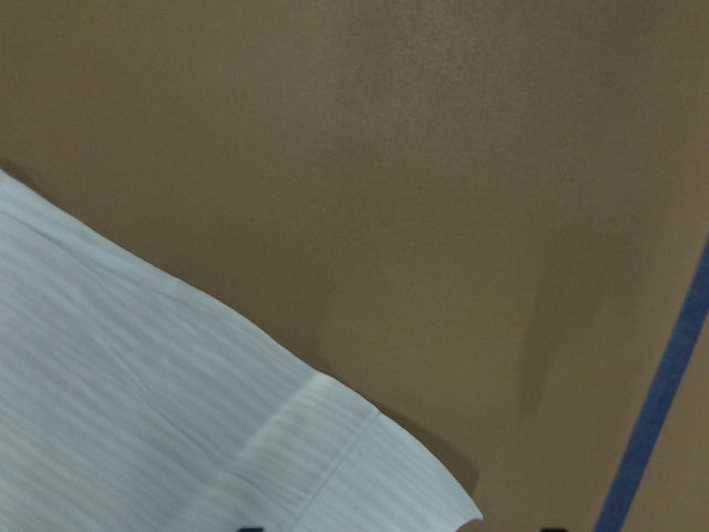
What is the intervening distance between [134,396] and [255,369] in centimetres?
4.4

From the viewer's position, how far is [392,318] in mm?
185

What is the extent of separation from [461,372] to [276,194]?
9.3cm

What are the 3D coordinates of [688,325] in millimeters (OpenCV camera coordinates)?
(122, 22, 187)

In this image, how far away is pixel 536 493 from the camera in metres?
0.191

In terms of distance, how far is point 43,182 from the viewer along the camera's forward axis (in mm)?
179

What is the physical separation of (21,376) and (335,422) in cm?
11.3

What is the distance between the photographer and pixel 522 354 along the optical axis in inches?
7.35

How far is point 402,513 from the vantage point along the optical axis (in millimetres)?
184

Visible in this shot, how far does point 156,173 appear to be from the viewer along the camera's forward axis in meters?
0.179

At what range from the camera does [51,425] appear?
0.602ft

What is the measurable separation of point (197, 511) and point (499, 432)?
11.3 centimetres

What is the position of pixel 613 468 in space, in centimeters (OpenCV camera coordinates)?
(9.6, 7.6, 19.0)

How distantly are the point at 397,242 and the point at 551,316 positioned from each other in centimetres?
6.2

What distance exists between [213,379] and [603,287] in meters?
0.144

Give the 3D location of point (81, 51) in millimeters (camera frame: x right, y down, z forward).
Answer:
(-94, -73, 176)

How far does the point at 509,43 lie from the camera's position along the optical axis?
179 millimetres

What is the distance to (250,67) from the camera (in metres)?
0.178
